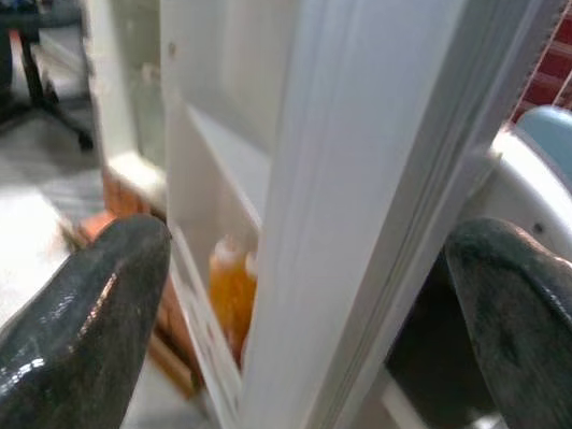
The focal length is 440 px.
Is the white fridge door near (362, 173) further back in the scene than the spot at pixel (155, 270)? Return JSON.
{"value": true}
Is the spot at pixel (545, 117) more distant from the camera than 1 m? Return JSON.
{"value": false}
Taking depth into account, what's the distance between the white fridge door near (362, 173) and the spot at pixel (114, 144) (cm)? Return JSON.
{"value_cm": 92.0}
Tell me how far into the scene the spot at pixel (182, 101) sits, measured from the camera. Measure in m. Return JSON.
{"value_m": 0.561}
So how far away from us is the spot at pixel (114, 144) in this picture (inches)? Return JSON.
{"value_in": 41.4}
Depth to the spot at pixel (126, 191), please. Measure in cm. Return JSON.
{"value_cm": 108.1}
